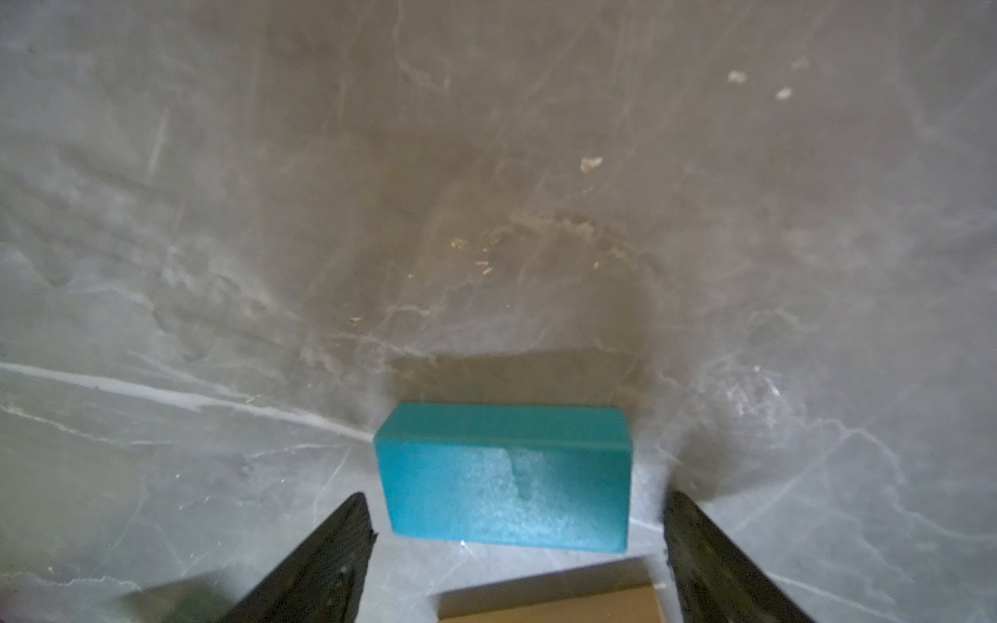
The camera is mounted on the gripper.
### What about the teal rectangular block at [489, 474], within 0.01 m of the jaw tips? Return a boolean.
False

